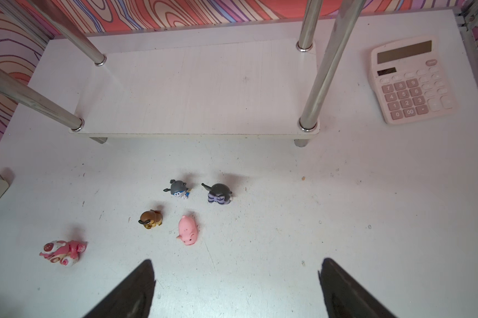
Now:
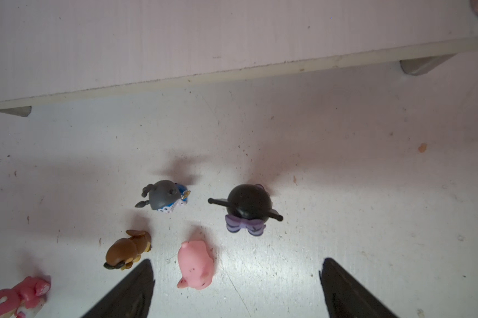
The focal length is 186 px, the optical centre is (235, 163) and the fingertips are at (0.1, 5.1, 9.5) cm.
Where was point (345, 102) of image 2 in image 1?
[271, 154]
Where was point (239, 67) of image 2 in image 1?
[221, 133]
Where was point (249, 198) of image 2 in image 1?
[221, 187]
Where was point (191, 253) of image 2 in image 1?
[187, 220]
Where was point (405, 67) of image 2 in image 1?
[296, 143]
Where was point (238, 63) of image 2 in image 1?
[221, 132]
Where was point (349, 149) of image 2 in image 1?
[271, 176]
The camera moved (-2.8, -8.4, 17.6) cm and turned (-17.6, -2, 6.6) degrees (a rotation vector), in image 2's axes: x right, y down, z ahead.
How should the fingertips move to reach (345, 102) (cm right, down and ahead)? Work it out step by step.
Match in image 1: (271, 154)
Lens distortion: small
Without the rotation = (271, 154) rotated by (17.6, 2, -6.6) degrees = (276, 89)
Shift in x = 276 − 345 = -69 px
Pixels from centre = 276 − 235 = 41 px
Depth = (focal length × move right − pixels from centre × move ahead) / shift = (186 × (-2.8) − 41 × 17.6) / (-69) = (-520.8 − 721.6) / (-69) = -1242.4 / (-69) = 18.0 cm
Right of the camera ≈ 10.7 cm
Down from the camera ≈ -5.6 cm
From the fingertips = (right, down, depth) − fingertips = (10.7, -5.6, 18.0) − (0.1, 5.1, 9.5) = (10.6, -10.7, 8.5) cm
If I closed now, would that point be between the fingertips? no
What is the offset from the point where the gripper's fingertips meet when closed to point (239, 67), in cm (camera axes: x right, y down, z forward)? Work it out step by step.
Match in image 1: (221, 133)
Lens distortion: small, but non-square pixels can throw off triangulation
Estimated depth ≈ 13.3 cm
Right of the camera ≈ 0.2 cm
Down from the camera ≈ -6.4 cm
From the fingertips = (right, down, depth) − fingertips = (0.2, -6.4, 13.3) − (0.1, 5.1, 9.5) = (0.1, -11.5, 3.8) cm
If I closed now, would that point be between the fingertips? no
